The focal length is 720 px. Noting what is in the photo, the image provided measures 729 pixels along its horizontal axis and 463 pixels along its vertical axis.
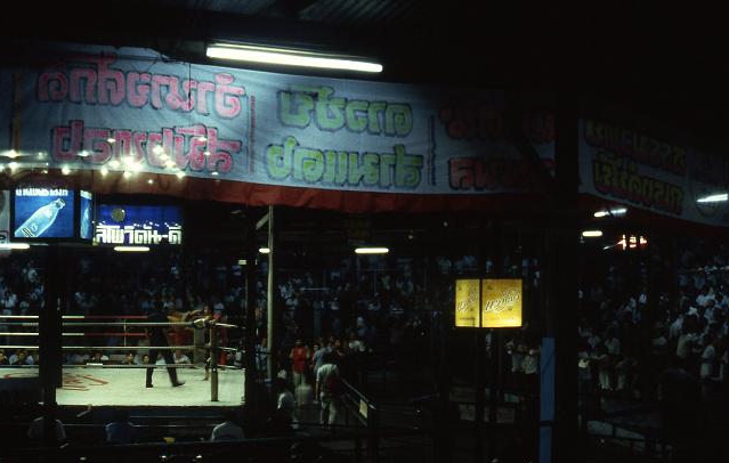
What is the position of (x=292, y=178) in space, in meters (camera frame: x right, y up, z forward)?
(-0.77, 0.57, 7.71)

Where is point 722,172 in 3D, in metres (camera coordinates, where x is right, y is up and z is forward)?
(5.39, 0.88, 11.06)

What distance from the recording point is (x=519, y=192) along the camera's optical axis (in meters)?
8.51

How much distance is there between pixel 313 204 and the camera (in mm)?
7787

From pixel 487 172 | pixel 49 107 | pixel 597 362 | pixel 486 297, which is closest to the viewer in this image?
pixel 49 107

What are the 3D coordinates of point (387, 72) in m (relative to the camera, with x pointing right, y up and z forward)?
(0.26, 1.84, 8.40)

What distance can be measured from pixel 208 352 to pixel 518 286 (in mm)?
7184

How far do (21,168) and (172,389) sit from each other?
8.28 m

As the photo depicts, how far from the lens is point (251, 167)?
24.8ft

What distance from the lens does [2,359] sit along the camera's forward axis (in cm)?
1758

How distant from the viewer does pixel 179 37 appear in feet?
22.7

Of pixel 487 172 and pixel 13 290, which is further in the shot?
pixel 13 290

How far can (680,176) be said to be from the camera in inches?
404

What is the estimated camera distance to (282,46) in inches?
278

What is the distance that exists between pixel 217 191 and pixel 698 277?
29456mm

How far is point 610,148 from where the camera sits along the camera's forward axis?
30.0 feet

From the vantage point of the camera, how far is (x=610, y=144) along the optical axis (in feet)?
30.1

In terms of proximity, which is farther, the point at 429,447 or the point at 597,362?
the point at 597,362

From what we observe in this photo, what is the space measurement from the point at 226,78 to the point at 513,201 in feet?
11.6

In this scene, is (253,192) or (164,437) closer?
(253,192)

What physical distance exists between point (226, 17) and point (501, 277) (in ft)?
28.0

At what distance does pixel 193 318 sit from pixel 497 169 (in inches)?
392

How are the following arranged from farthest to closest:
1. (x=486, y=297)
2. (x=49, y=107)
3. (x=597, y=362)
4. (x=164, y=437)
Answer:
(x=597, y=362) → (x=486, y=297) → (x=164, y=437) → (x=49, y=107)
